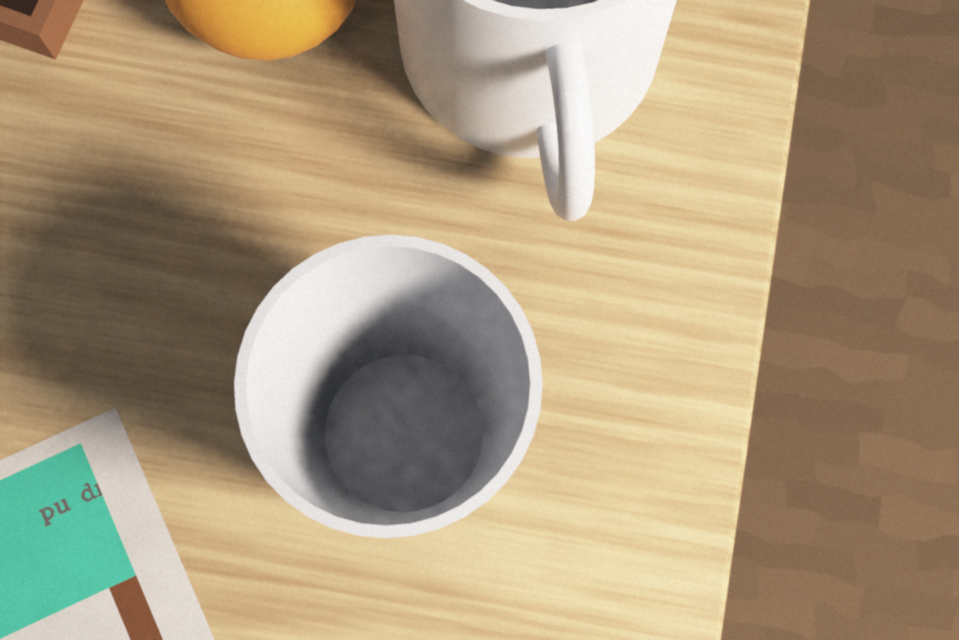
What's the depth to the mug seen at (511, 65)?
16.1 in.
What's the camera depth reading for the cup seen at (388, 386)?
18.1 in.
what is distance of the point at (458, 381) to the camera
18.1 in.
